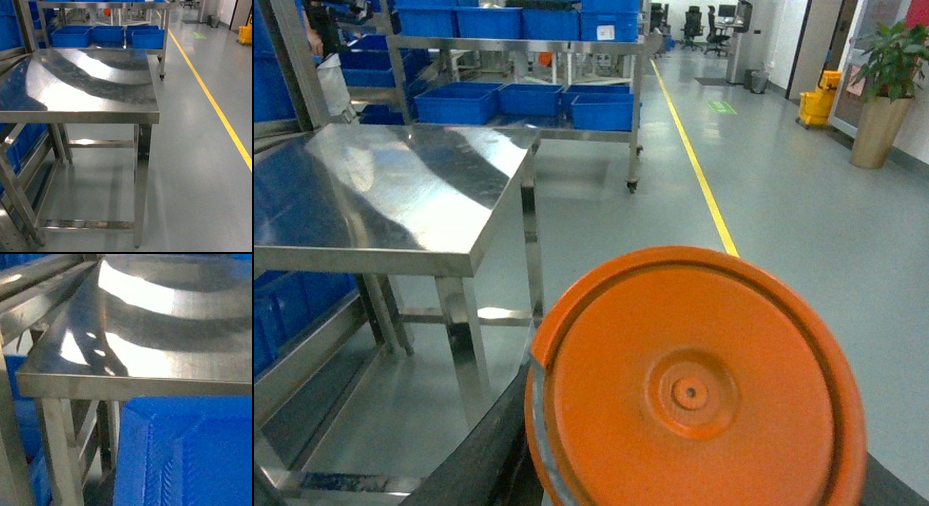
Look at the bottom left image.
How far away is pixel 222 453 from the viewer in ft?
0.215

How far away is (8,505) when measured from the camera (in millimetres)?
604

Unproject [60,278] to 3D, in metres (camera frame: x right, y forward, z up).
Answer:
(-0.118, 0.809, 0.189)

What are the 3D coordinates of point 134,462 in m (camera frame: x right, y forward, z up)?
(0.002, 0.069, -0.014)

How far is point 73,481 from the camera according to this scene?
2.245 feet

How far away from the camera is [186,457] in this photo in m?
0.066

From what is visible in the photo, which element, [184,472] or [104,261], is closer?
[184,472]

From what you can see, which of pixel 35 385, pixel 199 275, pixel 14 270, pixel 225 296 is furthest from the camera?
pixel 199 275

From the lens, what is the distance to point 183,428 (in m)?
0.069

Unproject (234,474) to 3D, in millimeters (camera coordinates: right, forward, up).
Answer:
(17, 64, -15)

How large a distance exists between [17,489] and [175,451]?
1.858 ft

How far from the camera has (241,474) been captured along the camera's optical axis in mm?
64

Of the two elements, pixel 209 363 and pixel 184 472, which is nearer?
pixel 184 472

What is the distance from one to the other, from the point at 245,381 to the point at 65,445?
11.17 inches

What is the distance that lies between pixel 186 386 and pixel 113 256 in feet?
2.051

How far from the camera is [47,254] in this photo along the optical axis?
0.931 metres

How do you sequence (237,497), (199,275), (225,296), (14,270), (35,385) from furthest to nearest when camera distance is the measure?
(199,275), (225,296), (14,270), (35,385), (237,497)

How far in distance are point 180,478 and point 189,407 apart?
12 mm

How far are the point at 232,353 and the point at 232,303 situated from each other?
216 millimetres

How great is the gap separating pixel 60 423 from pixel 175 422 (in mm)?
554

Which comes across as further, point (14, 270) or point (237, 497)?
point (14, 270)

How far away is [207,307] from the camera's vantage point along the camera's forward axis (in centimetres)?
77.1

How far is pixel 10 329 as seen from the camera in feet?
1.904
